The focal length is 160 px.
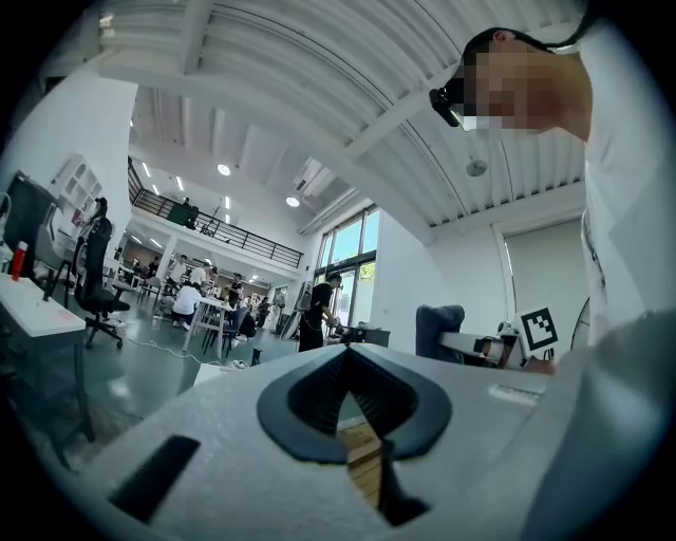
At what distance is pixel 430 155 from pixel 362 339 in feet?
7.646

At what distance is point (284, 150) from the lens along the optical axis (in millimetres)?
4513

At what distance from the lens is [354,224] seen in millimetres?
5349

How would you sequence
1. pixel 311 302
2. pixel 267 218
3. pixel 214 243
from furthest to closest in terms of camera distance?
1. pixel 267 218
2. pixel 214 243
3. pixel 311 302

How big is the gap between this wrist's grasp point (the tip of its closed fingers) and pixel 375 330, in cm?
221.1

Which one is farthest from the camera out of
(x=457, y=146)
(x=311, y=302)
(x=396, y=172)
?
(x=311, y=302)

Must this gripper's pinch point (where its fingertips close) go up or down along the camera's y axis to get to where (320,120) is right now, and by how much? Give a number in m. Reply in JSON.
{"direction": "up", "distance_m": 1.492}

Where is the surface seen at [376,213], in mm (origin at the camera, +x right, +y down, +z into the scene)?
(1062, -1642, 4635)

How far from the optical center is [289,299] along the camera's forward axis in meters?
6.219

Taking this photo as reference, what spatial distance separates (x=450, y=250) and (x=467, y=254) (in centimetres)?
28.0

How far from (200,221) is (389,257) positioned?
23.473 ft

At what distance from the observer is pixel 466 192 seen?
1682mm

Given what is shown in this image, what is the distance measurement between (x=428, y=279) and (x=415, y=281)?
0.234 meters

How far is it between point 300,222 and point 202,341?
626.2cm

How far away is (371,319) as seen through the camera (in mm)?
3083

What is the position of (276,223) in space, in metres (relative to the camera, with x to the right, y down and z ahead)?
(-2.915, -1.993, 6.687)

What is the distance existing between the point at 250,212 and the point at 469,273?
294.04 inches

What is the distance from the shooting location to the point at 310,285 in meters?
2.174

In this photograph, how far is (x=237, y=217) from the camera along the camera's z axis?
596.2 centimetres

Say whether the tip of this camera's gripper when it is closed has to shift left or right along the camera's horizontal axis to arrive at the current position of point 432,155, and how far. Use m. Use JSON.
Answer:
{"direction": "right", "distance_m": 0.948}

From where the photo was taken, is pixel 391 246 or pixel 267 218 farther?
pixel 267 218

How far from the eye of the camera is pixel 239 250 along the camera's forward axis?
18.220 ft

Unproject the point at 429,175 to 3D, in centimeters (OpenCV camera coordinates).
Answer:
(105.1, -110.5, 161.3)

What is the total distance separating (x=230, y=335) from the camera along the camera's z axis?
7.367 feet

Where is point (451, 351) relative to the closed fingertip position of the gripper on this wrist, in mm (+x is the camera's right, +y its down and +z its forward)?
(170, 82, 101)

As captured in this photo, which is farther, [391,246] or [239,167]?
[239,167]

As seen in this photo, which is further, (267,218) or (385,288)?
(267,218)
